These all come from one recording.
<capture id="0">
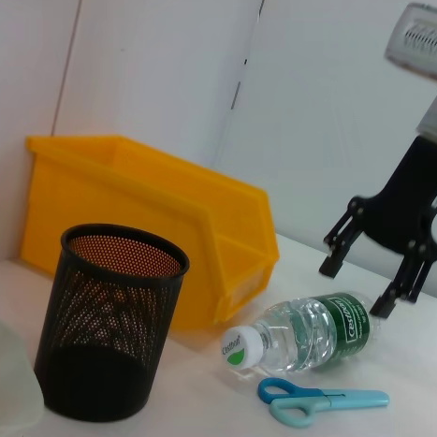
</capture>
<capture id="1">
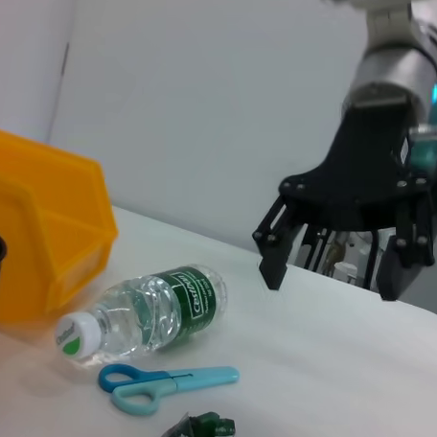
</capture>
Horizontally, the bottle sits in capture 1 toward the left.
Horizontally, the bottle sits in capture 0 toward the right.
